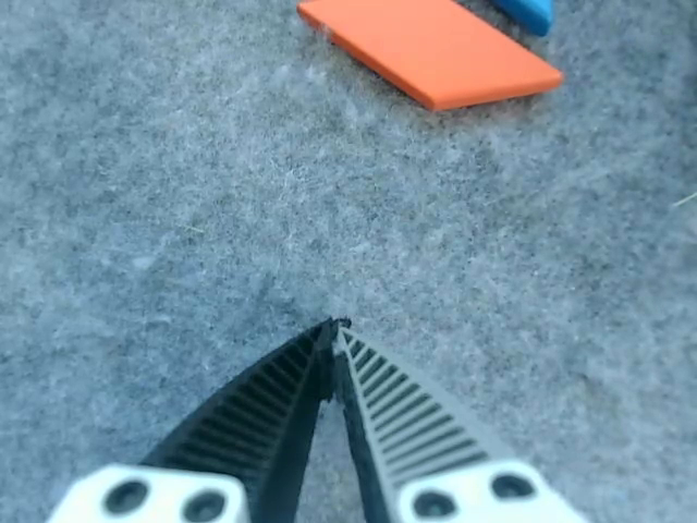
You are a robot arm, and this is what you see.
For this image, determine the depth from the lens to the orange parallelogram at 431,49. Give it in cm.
13.3
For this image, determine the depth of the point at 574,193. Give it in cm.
13.5
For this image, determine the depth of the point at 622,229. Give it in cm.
13.2
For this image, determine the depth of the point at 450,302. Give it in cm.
13.5
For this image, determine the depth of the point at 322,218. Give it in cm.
14.1
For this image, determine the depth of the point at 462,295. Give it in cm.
13.5
